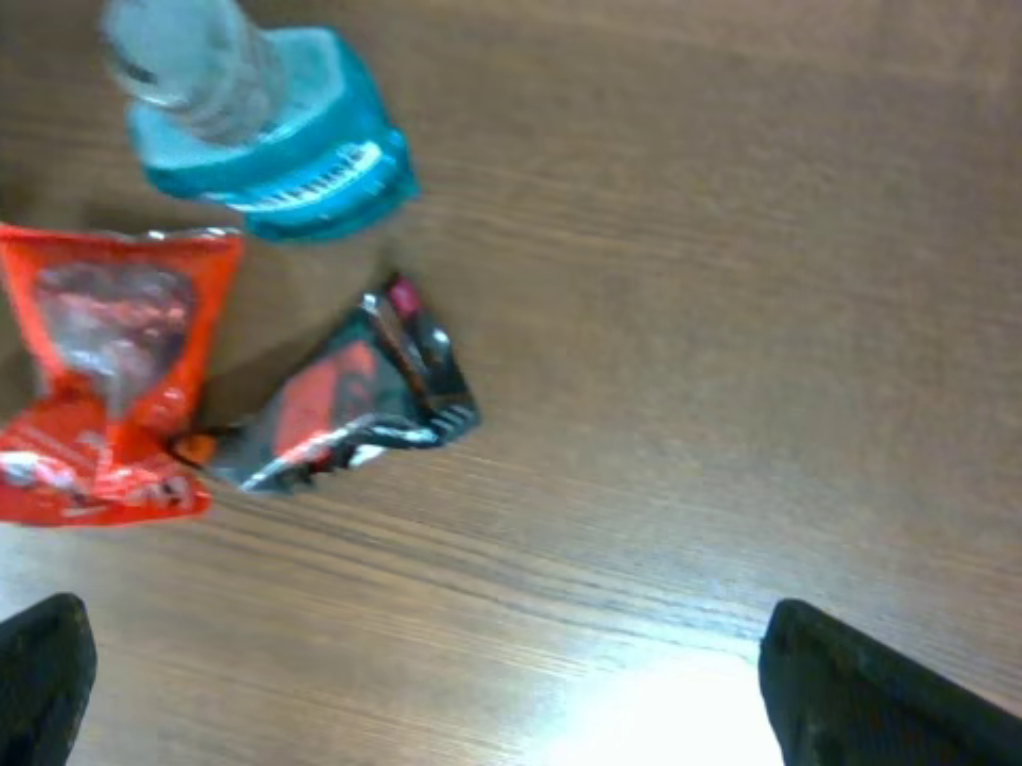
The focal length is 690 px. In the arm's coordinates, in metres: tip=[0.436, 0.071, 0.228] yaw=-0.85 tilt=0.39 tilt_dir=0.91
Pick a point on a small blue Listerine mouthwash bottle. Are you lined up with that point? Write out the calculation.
Small blue Listerine mouthwash bottle: at (267, 137)
Where the gripper would land: (463, 433)
Offset right in the picture ~ -0.052 m
Offset up in the picture ~ 0.097 m
Picture right, in the arm's axes = (cos(yaw), sin(yaw)) = (cos(-0.85), sin(-0.85)) = (0.660, -0.751)
Picture up, in the arm's axes = (-sin(yaw), cos(yaw)) = (0.751, 0.660)
Move = offset right * picture right + offset up * picture up = -0.052 * (0.660, -0.751) + 0.097 * (0.751, 0.660) = (0.039, 0.103) m
Goal = tip + move = (0.436, 0.071) + (0.039, 0.103) = (0.475, 0.174) m
Distance to move = sqrt(0.039**2 + 0.103**2) = 0.110 m
Lined up (within 0.02 m)? 0.110 >= 0.02, so no
